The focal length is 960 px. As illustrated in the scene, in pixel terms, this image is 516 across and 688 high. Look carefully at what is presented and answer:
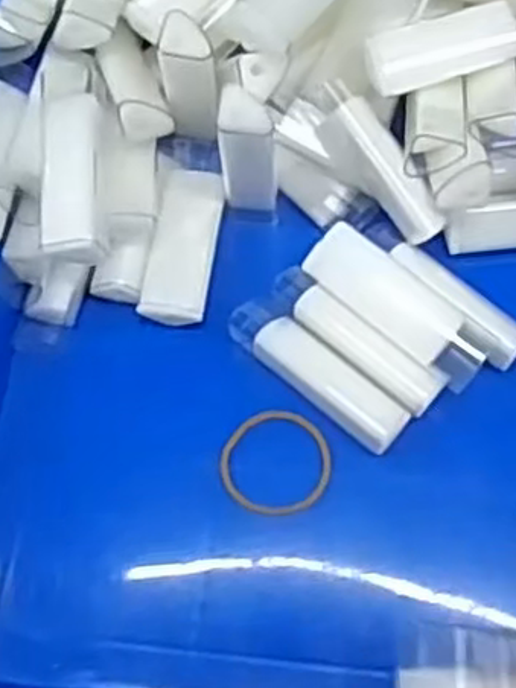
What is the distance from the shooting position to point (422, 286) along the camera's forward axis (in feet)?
1.062

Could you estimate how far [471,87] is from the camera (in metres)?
0.331

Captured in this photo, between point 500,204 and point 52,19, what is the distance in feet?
0.552

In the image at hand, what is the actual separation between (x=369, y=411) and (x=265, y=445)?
0.036 metres

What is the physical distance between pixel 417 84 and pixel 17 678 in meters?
0.227

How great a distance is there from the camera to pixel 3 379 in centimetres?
33.2

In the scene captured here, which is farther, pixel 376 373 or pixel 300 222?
pixel 300 222

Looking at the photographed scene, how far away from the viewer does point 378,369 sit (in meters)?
0.323

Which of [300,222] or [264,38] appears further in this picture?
[300,222]

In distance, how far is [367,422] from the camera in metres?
0.322

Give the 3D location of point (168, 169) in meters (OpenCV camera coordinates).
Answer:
(-0.033, -0.063, 0.346)

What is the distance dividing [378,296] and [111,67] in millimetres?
122

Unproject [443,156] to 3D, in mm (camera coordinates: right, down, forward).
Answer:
(65, -66, 330)

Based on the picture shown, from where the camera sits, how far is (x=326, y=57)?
33.7 cm

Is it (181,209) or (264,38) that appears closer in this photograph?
(264,38)

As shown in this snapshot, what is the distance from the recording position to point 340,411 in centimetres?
32.3

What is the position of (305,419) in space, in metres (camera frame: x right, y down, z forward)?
(0.016, 0.025, 0.324)

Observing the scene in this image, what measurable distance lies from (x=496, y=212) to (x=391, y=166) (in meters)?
0.046

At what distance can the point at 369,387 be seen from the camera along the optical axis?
1.060 feet

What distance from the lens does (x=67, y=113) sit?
0.310 meters
